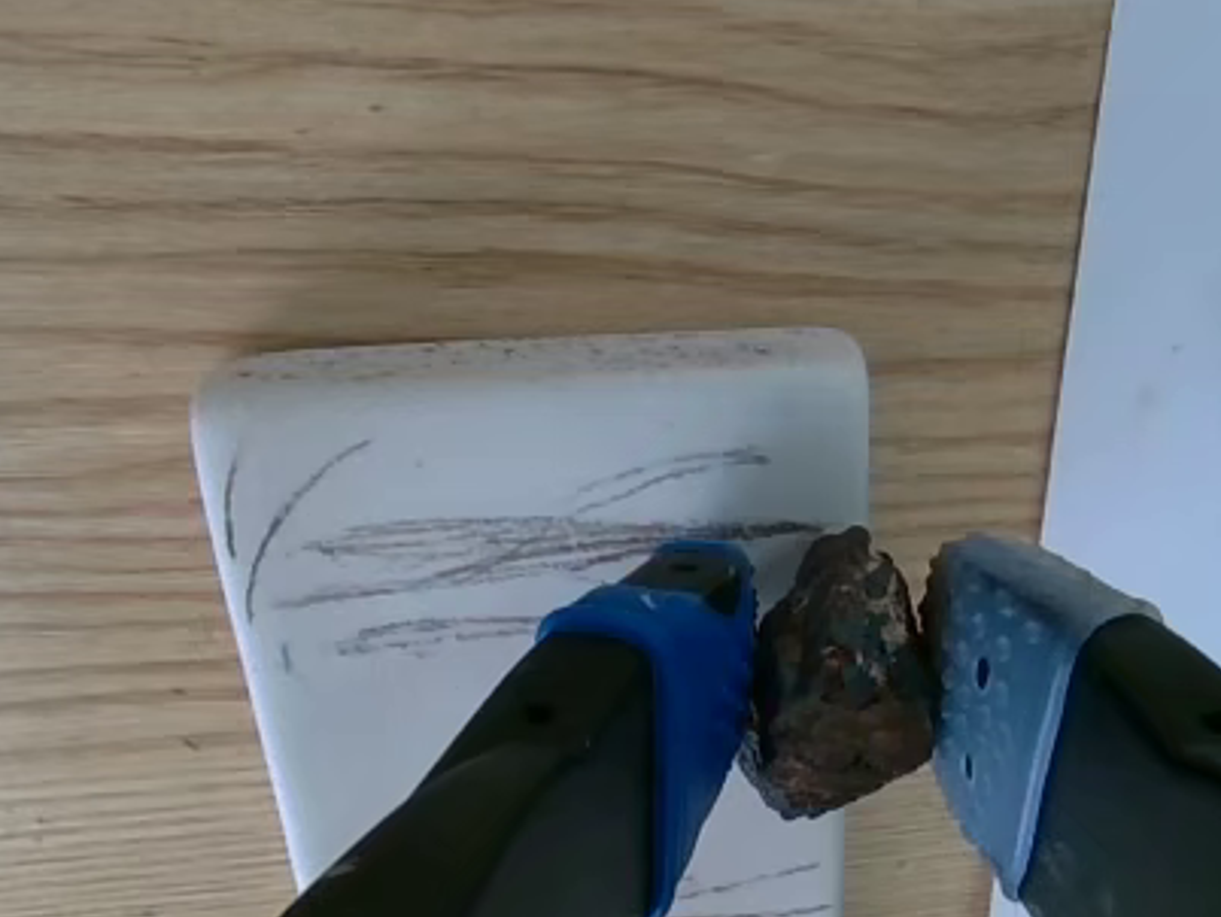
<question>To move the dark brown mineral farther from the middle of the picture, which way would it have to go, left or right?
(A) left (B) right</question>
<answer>(B) right</answer>
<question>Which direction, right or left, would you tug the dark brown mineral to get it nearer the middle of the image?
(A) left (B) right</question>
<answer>(A) left</answer>
